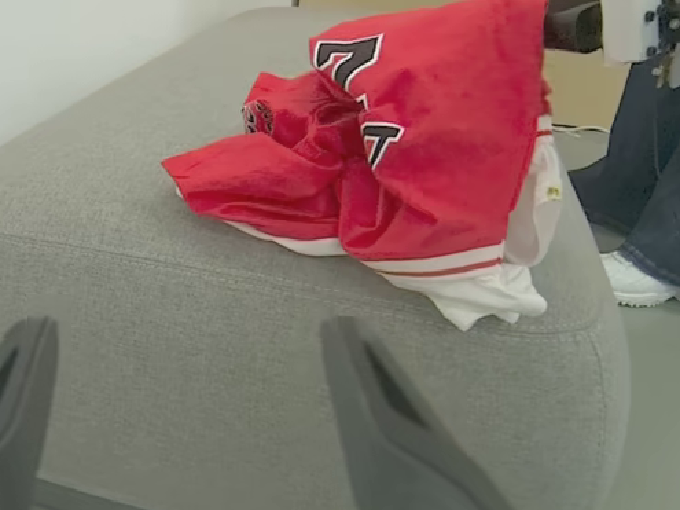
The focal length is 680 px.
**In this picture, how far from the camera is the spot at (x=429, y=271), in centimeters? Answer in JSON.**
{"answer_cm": 39.8}

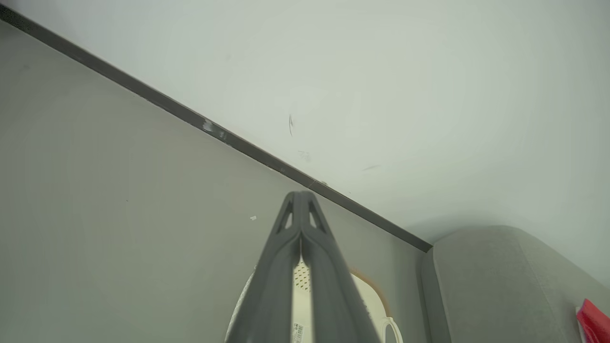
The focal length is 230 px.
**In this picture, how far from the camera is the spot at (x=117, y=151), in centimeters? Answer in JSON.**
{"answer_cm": 48.0}

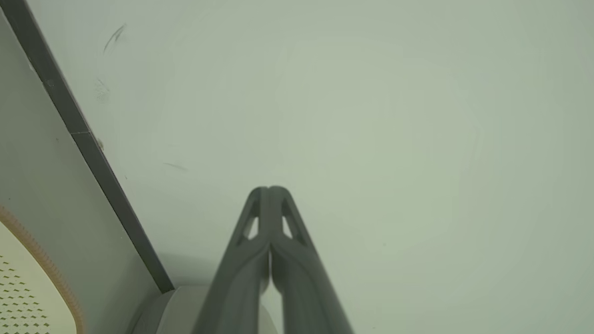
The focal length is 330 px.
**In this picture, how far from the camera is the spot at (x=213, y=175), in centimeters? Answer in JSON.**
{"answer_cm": 64.4}

